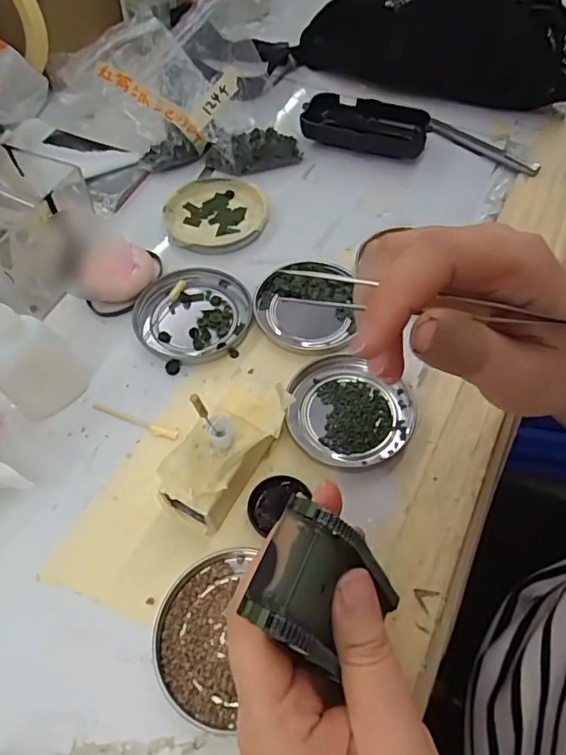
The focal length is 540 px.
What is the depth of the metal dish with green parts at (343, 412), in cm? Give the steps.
Endpoints: (285, 412), (416, 412)
True size ≈ 8.1 cm
Apparent size = 416 − 285 = 131 px
Distance from the camera = focal length × true size / apparent size = 540 × 8.1 / 131 = 33.4 cm
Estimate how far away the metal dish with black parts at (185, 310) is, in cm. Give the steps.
Endpoints: (131, 316), (253, 316)
True size ≈ 8.4 cm
Apparent size = 253 − 131 = 122 px
Distance from the camera = focal length × true size / apparent size = 540 × 8.4 / 122 = 37.2 cm
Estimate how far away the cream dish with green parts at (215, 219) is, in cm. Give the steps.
Endpoints: (162, 215), (268, 215)
True size ≈ 8.5 cm
Apparent size = 268 − 162 = 106 px
Distance from the camera = focal length × true size / apparent size = 540 × 8.5 / 106 = 43.3 cm
